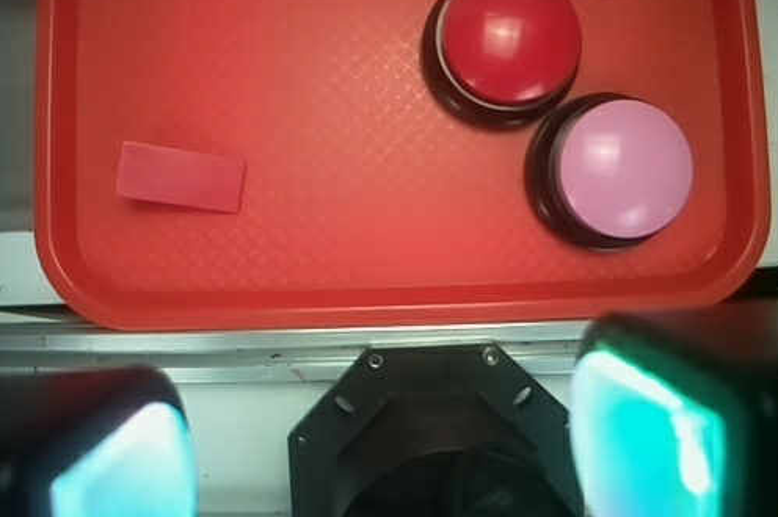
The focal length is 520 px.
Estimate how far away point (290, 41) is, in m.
0.294
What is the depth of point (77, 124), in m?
0.290
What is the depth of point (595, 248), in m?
0.284
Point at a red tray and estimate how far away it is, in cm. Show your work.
Location: (381, 292)
Edges: (36, 79), (761, 79)
Apparent size = 761 - 36 = 725 px
Physical size ≈ 41.1 cm
Distance from the camera = focal length * physical size / apparent size = 520 * 41.1 / 725 = 29.5 cm
